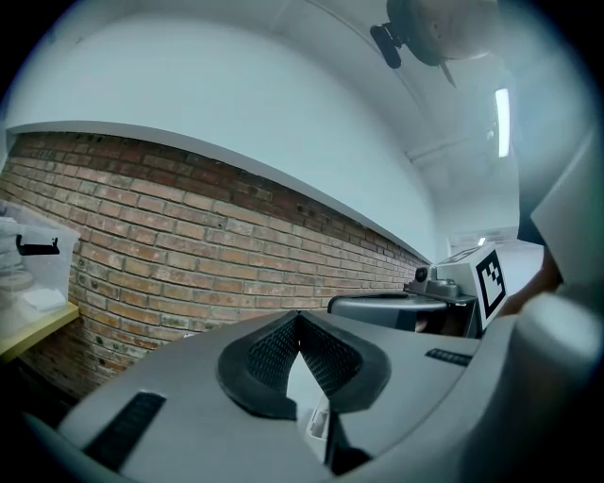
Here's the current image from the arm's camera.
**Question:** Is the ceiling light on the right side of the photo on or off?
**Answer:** The ceiling light is on.

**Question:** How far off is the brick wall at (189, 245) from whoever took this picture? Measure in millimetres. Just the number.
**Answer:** 442

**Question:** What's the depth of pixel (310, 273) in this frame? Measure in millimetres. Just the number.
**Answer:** 716

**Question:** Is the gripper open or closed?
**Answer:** Mostly closed, fingertips together

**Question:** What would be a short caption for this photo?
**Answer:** Gripper camera view facing a brick wall

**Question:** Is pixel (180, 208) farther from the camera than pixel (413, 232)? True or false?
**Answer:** false

